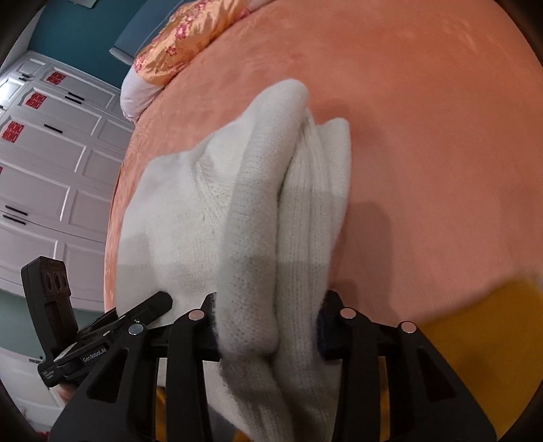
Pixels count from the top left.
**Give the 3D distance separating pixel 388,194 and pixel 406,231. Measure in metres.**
0.029 metres.

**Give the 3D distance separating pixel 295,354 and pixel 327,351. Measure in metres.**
0.019 metres.

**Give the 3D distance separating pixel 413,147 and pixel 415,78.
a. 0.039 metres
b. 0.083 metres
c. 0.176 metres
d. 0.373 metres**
b

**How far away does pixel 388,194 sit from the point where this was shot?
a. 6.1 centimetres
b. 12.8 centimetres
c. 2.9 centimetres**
b

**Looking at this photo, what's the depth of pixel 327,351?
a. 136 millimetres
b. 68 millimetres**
b

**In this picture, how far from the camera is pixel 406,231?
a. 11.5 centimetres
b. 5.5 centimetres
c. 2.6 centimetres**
a

